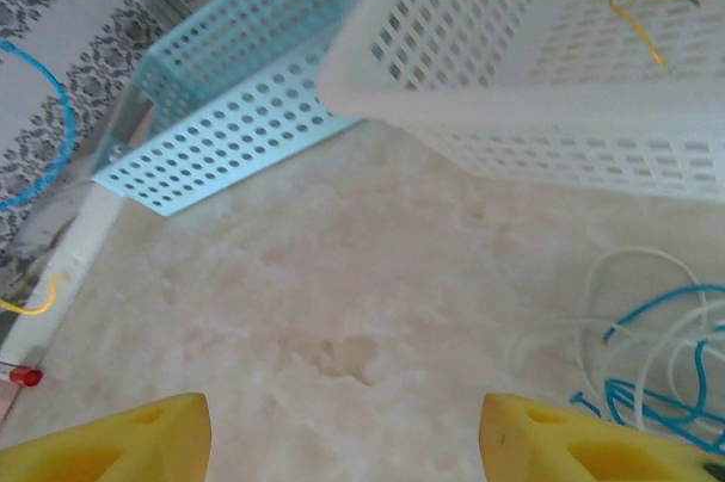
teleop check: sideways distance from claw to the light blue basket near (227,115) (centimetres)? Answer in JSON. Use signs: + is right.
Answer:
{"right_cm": -8.9}
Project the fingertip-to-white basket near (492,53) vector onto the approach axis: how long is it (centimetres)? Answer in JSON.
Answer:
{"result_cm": 23.7}
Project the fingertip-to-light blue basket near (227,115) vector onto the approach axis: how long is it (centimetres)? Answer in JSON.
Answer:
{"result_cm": 30.0}
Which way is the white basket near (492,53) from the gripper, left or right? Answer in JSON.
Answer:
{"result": "right"}
